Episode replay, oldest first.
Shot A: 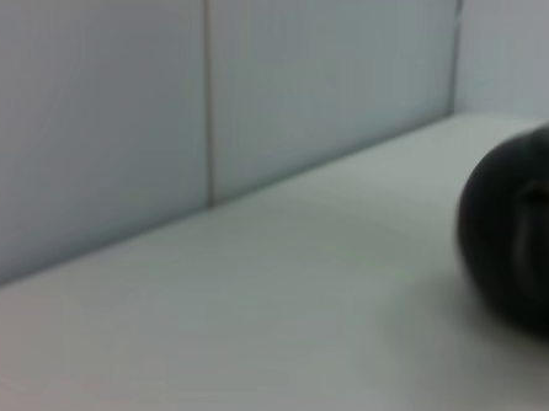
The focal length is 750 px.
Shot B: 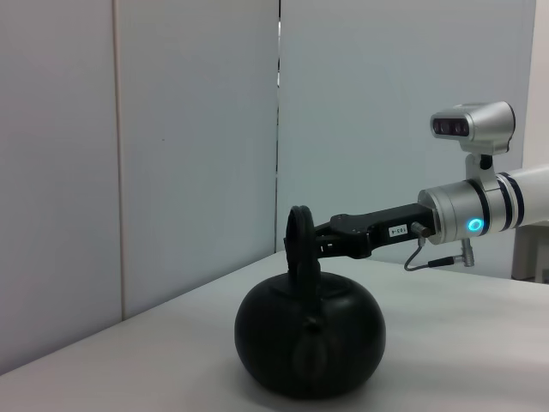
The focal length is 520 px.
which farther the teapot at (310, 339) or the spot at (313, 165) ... spot at (313, 165)
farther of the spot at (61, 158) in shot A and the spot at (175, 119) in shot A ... spot at (175, 119) in shot A
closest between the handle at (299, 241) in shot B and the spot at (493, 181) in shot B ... handle at (299, 241) in shot B
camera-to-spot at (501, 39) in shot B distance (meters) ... 0.775
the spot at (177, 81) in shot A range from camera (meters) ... 0.505
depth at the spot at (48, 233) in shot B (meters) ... 0.514
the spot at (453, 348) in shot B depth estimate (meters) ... 0.546
